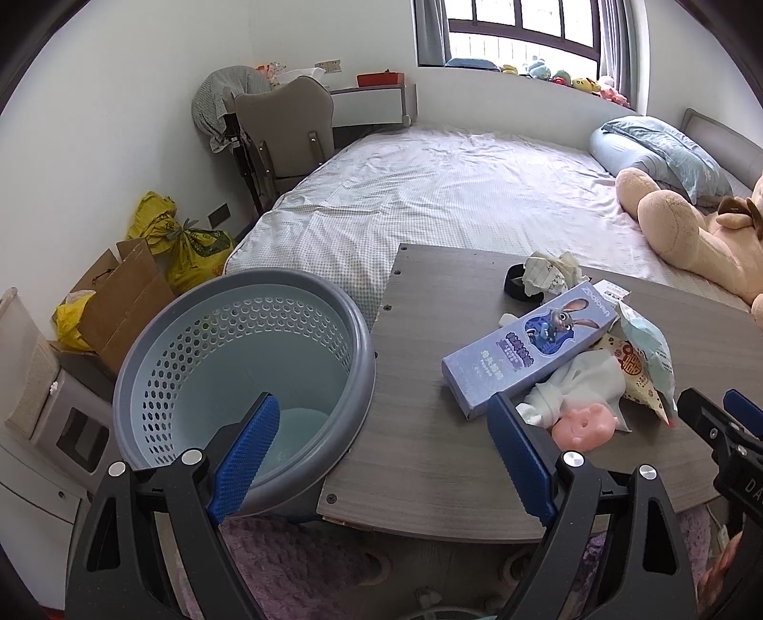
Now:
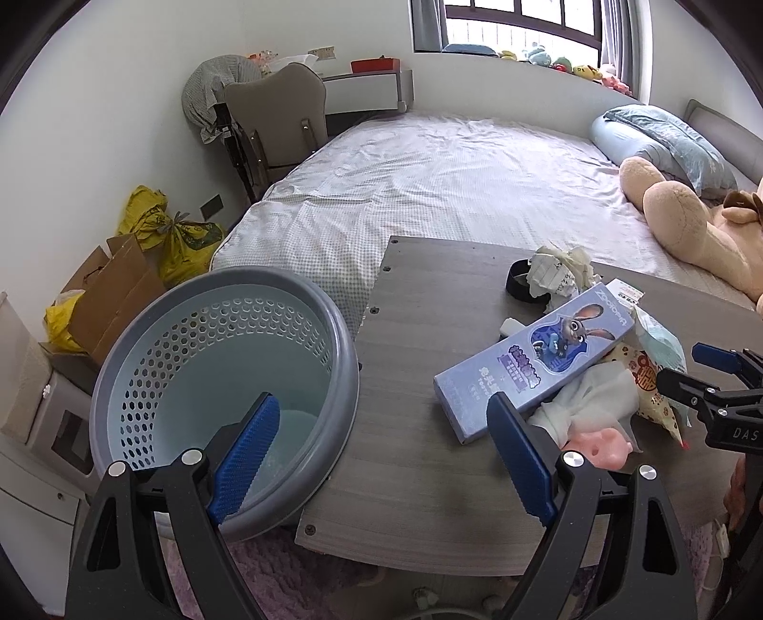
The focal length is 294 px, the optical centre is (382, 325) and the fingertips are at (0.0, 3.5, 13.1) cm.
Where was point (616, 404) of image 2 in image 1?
[604, 386]
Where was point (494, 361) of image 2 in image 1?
[494, 345]
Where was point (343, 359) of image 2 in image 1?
[362, 347]
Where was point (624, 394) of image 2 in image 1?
[611, 378]
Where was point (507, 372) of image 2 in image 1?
[505, 354]
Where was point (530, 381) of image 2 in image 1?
[525, 361]
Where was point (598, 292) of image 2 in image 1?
[584, 288]
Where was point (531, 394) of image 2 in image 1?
[525, 372]
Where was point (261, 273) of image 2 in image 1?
[284, 273]
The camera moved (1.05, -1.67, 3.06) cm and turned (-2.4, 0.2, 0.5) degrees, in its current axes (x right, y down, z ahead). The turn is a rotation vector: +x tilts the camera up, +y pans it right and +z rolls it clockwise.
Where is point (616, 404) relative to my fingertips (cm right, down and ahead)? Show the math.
In image 1: (604, 386)
Lens distortion: too large to triangulate
Depth by eye ≈ 15.5 cm
Right of the camera ≈ 16.8 cm
Down from the camera ≈ 5.7 cm
Offset = (right, down, depth) - fingertips = (16.8, 5.7, 15.5) - (0.0, 3.5, 13.1) = (16.8, 2.2, 2.4) cm
If I closed now, would that point be between the fingertips? no
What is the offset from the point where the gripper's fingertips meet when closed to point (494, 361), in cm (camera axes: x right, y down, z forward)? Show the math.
In image 1: (494, 345)
Lens distortion: small
With the camera's turn undone = (494, 345) rotated by (2.4, -0.2, -0.5) degrees = (493, 332)
Disparity in y = 332 - 361 = -29 px
Pixels from centre = 332 - 325 = 7 px
Depth = (focal length * move down - pixels from centre * move ahead) / disparity = (294 * (-1.67) - 7 * 3.06) / (-29) = (-490.98 - 21.42) / (-29) = -512.4 / (-29) = 17.7 cm
Right of the camera ≈ 7.1 cm
Down from the camera ≈ 2.3 cm
Offset = (right, down, depth) - fingertips = (7.1, 2.3, 17.7) - (0.0, 3.5, 13.1) = (7.1, -1.2, 4.6) cm
If I closed now, would that point be between the fingertips? no
